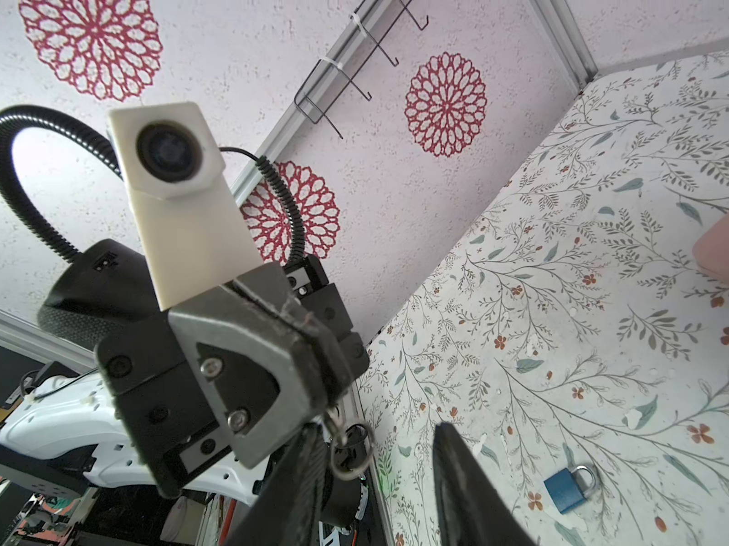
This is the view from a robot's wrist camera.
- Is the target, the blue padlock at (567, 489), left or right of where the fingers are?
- right
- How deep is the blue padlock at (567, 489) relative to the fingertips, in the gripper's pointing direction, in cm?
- approx. 9.0 cm
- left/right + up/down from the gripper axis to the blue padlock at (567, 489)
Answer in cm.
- 16.4 cm to the right / 19.1 cm down
